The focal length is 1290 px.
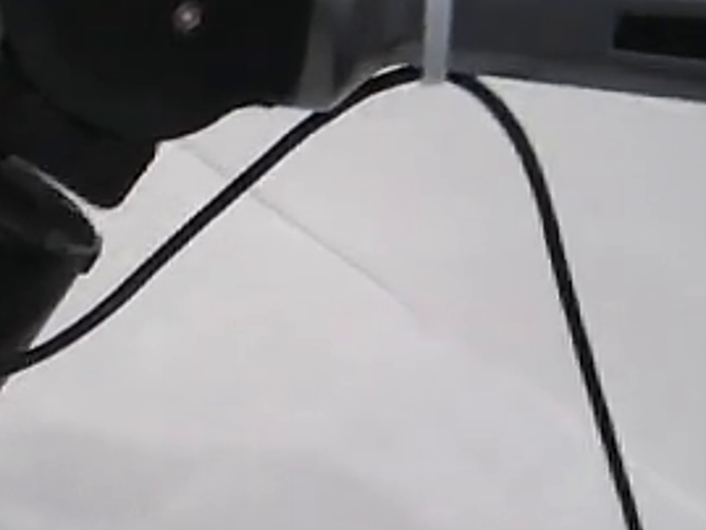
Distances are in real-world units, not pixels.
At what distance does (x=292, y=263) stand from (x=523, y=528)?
245mm

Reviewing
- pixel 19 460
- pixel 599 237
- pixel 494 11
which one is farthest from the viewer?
pixel 599 237

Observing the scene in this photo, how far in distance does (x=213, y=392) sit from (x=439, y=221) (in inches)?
9.33

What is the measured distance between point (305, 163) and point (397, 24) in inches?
24.40

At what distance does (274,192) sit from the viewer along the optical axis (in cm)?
91.7

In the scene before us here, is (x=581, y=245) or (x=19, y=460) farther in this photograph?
(x=581, y=245)

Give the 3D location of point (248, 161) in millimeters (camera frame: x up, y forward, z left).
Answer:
(74, 921, 75)

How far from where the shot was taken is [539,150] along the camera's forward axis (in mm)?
821

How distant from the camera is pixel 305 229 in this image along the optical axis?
0.91m

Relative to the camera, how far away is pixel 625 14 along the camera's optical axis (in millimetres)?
282

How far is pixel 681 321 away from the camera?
810 millimetres

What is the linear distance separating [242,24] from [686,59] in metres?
0.10

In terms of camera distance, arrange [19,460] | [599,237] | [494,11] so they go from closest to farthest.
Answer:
1. [494,11]
2. [19,460]
3. [599,237]

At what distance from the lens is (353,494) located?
2.212ft

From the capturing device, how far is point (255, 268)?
83.6cm

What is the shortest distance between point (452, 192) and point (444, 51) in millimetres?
570

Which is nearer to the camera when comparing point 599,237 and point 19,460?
point 19,460

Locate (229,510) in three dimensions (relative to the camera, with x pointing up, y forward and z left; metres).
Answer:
(-0.118, 0.617, 0.059)

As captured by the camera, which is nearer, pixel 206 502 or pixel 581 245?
pixel 206 502

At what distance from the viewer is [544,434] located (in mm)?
822

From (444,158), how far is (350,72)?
0.58 m

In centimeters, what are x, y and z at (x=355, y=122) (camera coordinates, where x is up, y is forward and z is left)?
(9.6, 87.2, -0.1)

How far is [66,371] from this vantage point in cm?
64.9
